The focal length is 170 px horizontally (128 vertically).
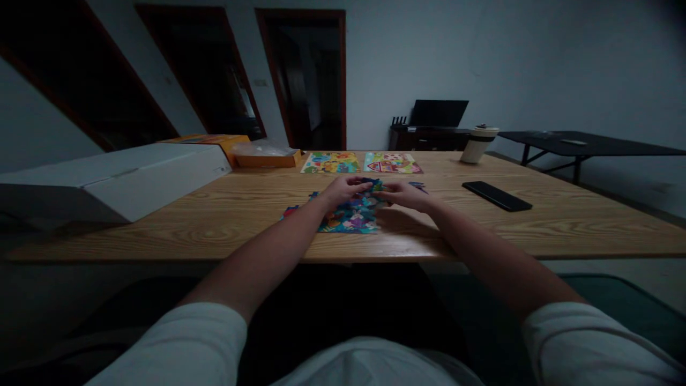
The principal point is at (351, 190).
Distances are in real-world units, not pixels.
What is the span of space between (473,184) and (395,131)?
2339 millimetres

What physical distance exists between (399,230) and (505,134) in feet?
6.019

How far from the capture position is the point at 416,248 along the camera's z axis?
1.043 ft

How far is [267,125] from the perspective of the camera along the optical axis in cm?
240.2

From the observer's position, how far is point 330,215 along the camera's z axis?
406 millimetres

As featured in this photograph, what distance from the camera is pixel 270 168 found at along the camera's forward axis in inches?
27.13

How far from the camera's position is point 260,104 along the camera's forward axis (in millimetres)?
2283

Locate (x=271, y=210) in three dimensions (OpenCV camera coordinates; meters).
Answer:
(-0.201, 0.068, 0.428)

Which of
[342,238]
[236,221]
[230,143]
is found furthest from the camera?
[230,143]

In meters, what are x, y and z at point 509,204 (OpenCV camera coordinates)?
(0.431, 0.054, 0.462)

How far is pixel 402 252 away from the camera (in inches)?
12.22

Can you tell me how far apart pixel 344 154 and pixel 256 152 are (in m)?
0.405

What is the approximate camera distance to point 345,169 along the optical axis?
2.207 ft

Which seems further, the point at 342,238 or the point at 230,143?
the point at 230,143

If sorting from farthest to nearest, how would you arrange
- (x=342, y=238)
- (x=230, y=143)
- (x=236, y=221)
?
(x=230, y=143) > (x=236, y=221) > (x=342, y=238)

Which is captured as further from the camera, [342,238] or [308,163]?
[308,163]

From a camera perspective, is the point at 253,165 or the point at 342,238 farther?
the point at 253,165

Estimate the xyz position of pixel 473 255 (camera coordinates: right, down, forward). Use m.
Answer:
(0.203, 0.146, 0.284)

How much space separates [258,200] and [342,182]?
0.261 meters

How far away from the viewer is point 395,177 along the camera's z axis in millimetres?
602

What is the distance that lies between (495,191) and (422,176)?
0.222 metres

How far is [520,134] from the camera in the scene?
1547mm

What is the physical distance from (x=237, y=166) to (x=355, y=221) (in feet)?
1.953
